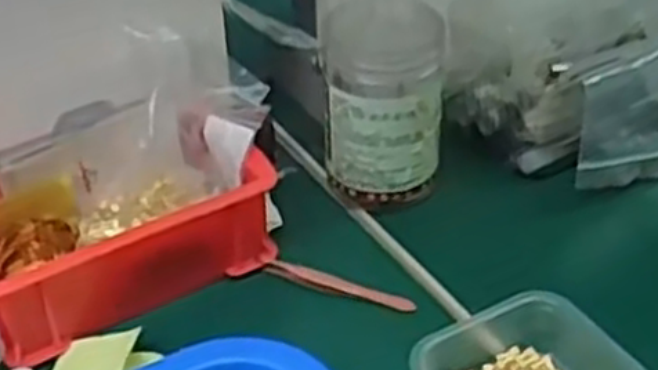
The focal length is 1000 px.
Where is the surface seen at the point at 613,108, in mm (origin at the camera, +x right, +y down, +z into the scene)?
(153, -41, 537)

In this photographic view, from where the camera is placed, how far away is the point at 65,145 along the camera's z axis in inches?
19.64

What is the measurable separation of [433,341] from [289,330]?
96 millimetres

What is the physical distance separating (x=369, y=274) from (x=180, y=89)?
0.435ft

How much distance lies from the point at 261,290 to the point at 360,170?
8.4 cm

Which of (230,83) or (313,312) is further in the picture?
(230,83)

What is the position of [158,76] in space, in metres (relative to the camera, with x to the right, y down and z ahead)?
(-0.079, -0.050, 0.466)

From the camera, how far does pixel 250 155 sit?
49.9cm

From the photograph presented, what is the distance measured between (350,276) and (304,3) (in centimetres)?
17.8

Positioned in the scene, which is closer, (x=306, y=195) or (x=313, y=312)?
(x=313, y=312)

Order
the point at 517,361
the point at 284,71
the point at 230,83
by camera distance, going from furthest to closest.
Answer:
the point at 284,71 → the point at 230,83 → the point at 517,361

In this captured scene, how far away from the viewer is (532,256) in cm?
56.1

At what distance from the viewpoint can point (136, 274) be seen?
46.9cm

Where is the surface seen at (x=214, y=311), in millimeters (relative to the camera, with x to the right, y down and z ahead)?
(-57, 63, 500)

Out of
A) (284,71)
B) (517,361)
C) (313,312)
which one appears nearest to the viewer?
(517,361)

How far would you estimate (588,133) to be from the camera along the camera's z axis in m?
0.529

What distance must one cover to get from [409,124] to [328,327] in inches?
4.44

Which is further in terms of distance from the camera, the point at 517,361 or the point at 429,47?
the point at 429,47

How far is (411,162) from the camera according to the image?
52.9 cm

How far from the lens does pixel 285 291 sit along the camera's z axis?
0.500 metres

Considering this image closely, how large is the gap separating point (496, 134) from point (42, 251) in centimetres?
25.9

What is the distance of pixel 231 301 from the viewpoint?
1.643ft

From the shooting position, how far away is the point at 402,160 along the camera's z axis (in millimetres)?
526
